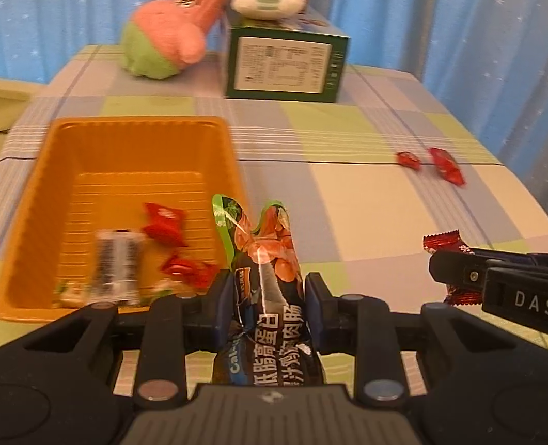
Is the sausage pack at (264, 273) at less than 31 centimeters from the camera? yes
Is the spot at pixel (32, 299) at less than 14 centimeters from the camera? no
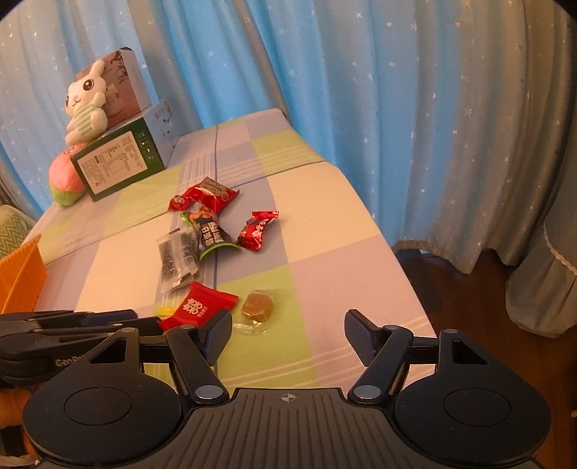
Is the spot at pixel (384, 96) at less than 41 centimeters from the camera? no
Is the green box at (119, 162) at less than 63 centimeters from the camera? yes
